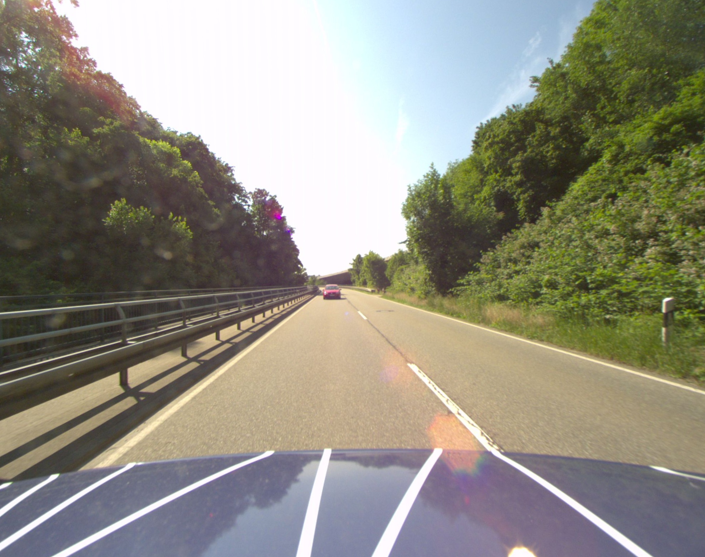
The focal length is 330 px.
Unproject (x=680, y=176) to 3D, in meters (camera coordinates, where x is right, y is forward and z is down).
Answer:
(9.68, 10.58, -3.01)

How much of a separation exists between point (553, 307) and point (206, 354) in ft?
32.2

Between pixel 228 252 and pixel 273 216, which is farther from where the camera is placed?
pixel 273 216

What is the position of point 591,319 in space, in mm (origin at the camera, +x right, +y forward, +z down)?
(5707, 8296, 1006)

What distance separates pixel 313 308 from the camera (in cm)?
2204

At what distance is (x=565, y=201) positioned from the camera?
14986 mm

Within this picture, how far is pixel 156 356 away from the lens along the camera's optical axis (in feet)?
16.1

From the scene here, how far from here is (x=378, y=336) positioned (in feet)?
33.8

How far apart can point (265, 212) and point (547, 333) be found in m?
52.6

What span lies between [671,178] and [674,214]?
2.64m

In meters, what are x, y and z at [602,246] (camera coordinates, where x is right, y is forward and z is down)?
(7.78, 10.91, -0.98)

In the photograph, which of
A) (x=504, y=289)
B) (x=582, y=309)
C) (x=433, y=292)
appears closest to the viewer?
(x=582, y=309)

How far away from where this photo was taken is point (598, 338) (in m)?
6.88

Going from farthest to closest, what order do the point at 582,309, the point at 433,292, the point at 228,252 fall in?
the point at 228,252, the point at 433,292, the point at 582,309

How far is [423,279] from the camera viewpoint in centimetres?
2266

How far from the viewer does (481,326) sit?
12.4m

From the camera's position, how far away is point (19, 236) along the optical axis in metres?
17.9

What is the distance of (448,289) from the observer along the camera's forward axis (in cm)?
1990

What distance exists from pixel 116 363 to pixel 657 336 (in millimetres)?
9012

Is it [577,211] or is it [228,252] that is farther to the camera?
[228,252]

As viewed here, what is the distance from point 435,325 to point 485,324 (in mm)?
1745

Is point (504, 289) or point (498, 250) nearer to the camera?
point (504, 289)

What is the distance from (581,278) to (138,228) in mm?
21905
